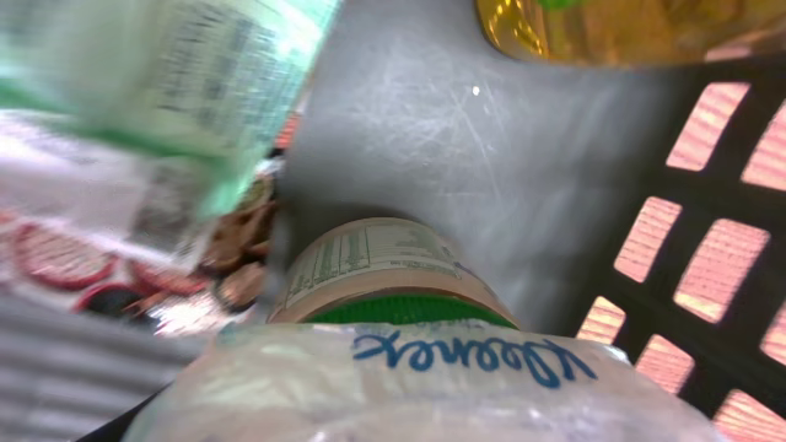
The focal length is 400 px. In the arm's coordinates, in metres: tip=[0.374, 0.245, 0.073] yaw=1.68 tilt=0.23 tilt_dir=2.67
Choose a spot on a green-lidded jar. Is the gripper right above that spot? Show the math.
Green-lidded jar: at (367, 265)
Where the gripper would land: (374, 281)
Error right in the picture ~ -0.004 m
Error up in the picture ~ 0.024 m
Picture right, in the arm's axes = (cos(yaw), sin(yaw)) = (cos(1.68), sin(1.68)) = (-0.109, 0.994)
Picture up, in the arm's axes = (-sin(yaw), cos(yaw)) = (-0.994, -0.109)
Move = error right * picture right + error up * picture up = -0.004 * (-0.109, 0.994) + 0.024 * (-0.994, -0.109) = (-0.023, -0.007) m
Goal = tip + move = (0.374, 0.245) + (-0.023, -0.007) = (0.351, 0.238) m
Distance to move = sqrt((-0.023)**2 + (-0.007)**2) = 0.024 m
Lined up (within 0.02 m)? 0.024 >= 0.02, so no
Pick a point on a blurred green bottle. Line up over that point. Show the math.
Blurred green bottle: at (184, 85)
Where the gripper would land: (374, 281)
Error right in the picture ~ -0.036 m
Error up in the picture ~ 0.062 m
Picture right, in the arm's axes = (cos(yaw), sin(yaw)) = (cos(1.68), sin(1.68)) = (-0.109, 0.994)
Picture up, in the arm's axes = (-sin(yaw), cos(yaw)) = (-0.994, -0.109)
Move = error right * picture right + error up * picture up = -0.036 * (-0.109, 0.994) + 0.062 * (-0.994, -0.109) = (-0.058, -0.043) m
Goal = tip + move = (0.374, 0.245) + (-0.058, -0.043) = (0.316, 0.202) m
Distance to move = sqrt((-0.058)**2 + (-0.043)**2) = 0.072 m
Lined up before moving (within 0.02 m)? 0.072 >= 0.02, so no
